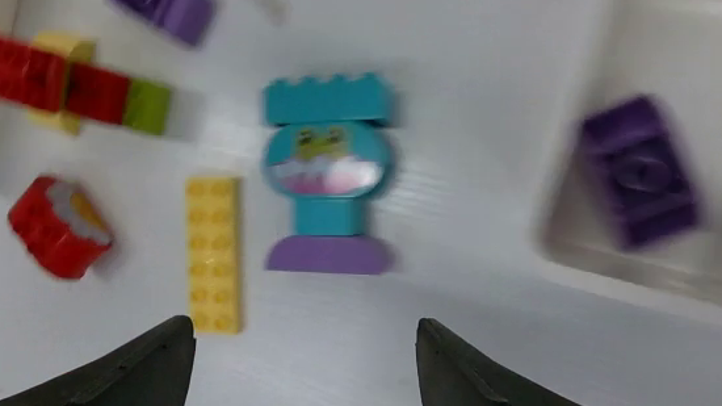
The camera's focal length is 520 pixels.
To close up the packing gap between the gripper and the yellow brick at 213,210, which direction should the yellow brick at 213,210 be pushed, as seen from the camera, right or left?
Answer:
right
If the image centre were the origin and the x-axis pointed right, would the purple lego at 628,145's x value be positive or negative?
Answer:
positive
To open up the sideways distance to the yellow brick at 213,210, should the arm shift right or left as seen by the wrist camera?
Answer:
right
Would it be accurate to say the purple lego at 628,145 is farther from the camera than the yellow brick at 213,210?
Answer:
no
